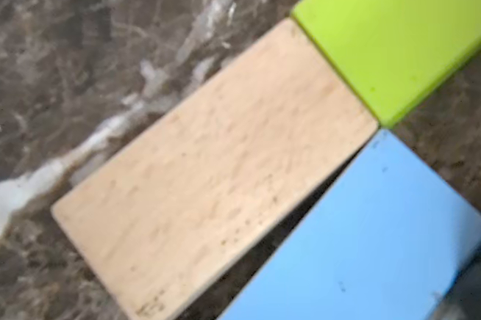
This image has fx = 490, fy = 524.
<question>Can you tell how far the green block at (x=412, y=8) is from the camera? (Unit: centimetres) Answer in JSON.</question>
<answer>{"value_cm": 10.2}</answer>
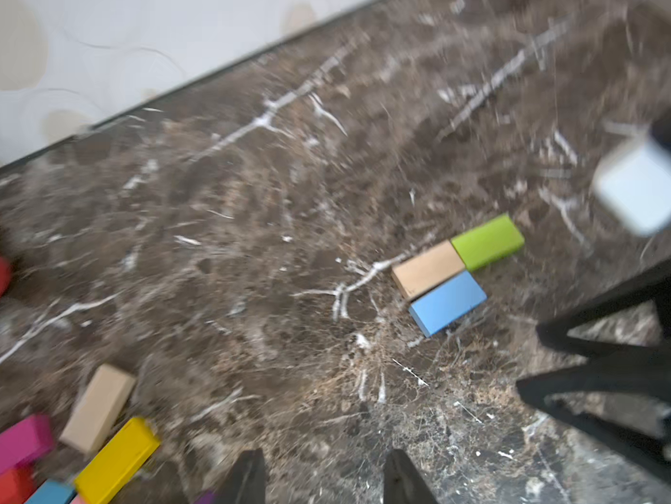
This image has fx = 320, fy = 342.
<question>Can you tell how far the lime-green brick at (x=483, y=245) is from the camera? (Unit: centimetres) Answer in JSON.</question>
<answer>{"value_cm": 29.5}</answer>
